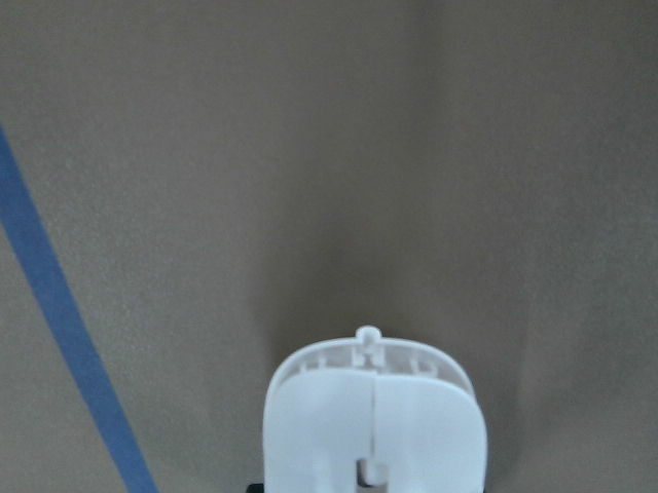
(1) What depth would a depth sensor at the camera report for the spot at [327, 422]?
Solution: Approximately 0.128 m
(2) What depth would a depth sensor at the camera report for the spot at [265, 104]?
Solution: Approximately 0.110 m
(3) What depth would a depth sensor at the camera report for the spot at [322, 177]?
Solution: Approximately 0.118 m
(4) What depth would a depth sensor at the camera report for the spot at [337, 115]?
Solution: Approximately 0.111 m
